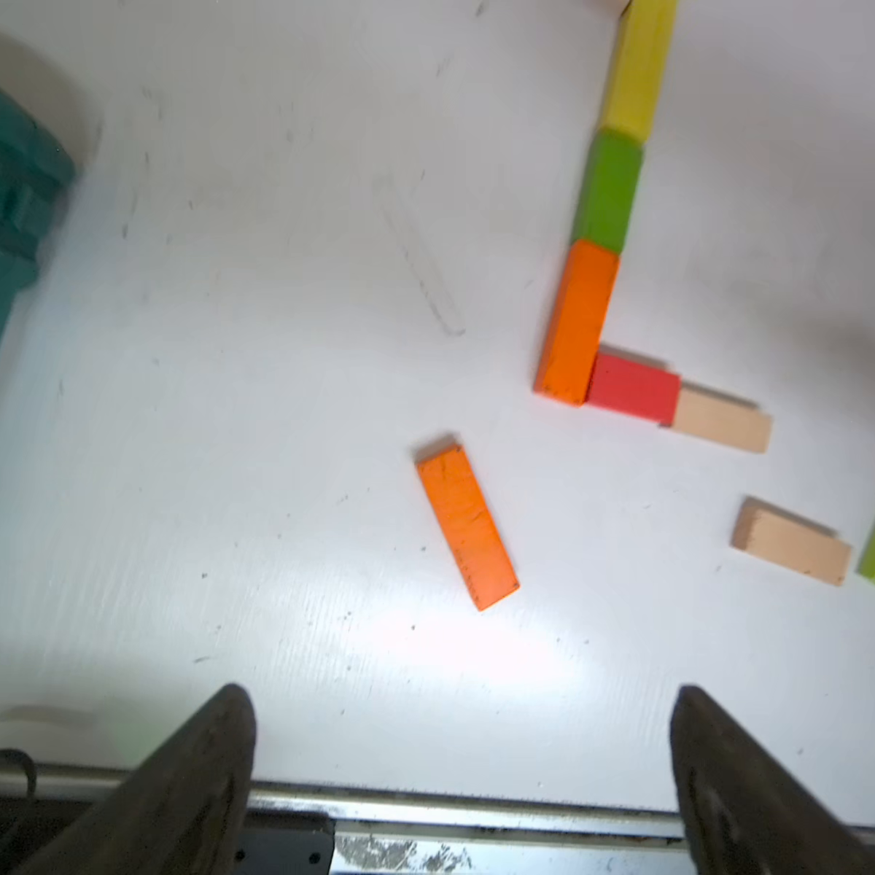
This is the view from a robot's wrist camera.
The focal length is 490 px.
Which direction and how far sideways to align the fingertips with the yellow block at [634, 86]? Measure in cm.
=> Right 10.2cm.
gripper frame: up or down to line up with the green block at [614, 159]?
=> Up.
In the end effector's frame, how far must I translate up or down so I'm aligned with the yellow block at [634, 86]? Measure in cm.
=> Up 13.1cm.
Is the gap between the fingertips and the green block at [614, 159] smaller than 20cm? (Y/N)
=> N.
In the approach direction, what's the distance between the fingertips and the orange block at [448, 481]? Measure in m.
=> 0.174m.
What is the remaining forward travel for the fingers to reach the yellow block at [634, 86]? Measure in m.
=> 0.285m.
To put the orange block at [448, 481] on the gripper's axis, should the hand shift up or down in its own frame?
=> Down.
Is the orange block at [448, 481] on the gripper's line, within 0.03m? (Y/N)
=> N.
